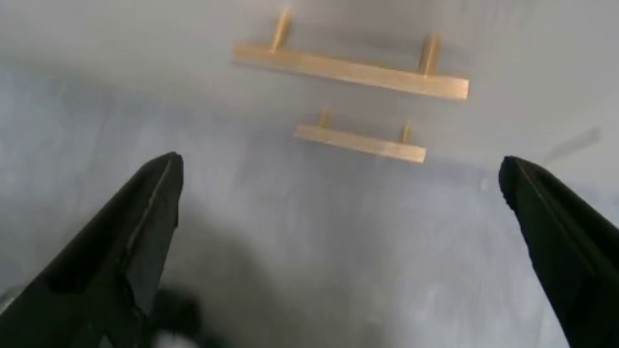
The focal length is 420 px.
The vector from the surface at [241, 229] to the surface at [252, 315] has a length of 13.8 centimetres.
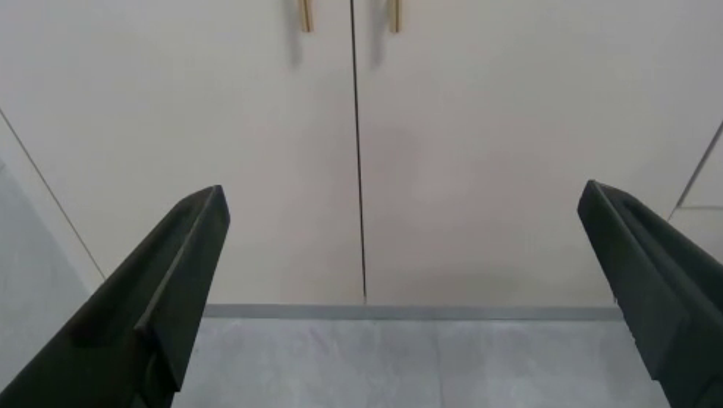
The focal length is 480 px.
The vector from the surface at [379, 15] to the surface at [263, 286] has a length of 45.4 centimetres.
